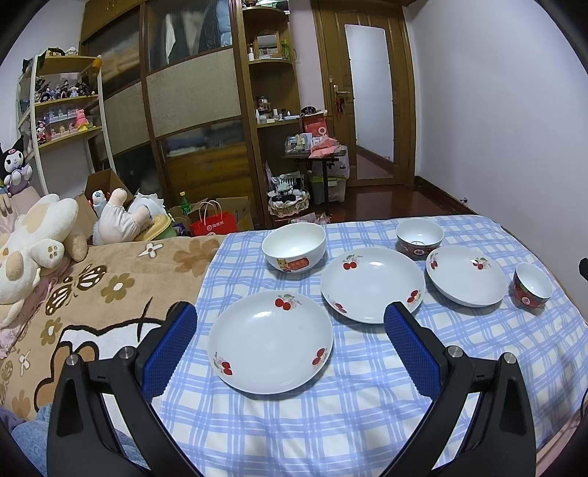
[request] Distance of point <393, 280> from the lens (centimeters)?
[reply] 39.2cm
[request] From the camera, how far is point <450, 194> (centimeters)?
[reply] 158.0cm
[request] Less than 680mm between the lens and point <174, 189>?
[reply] no
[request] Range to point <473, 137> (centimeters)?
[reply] 112.2cm
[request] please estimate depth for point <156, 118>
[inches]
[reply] 46.1in
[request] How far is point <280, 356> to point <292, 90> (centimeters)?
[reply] 162.3cm
